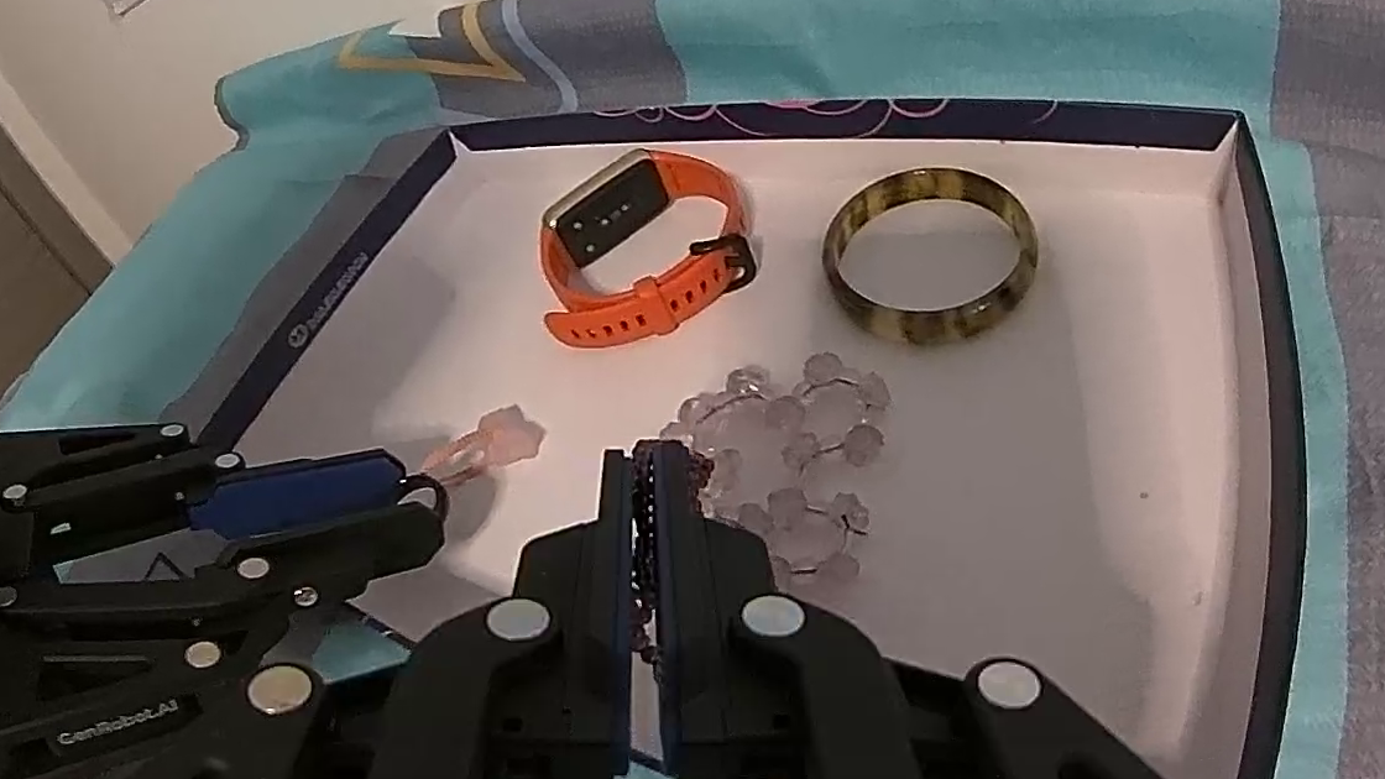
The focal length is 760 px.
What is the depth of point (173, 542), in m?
0.240
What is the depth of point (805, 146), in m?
0.238
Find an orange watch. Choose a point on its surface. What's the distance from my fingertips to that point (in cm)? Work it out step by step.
Where the fingertips would meet: at (642, 493), depth: about 12.9 cm
Orange watch: at (626, 197), depth: about 25.2 cm
Ahead = object depth - fingertip depth = 25.2 - 12.9 = 12.3 cm
Right of the fingertips: about -0.4 cm
Down from the fingertips: about -6.6 cm
Straight-line distance = sqrt(ahead^2 + right^2 + down^2) = sqrt(12.3^2 + (-0.4)^2 + (-6.6)^2) = 14.0 cm
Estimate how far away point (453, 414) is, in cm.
23.3
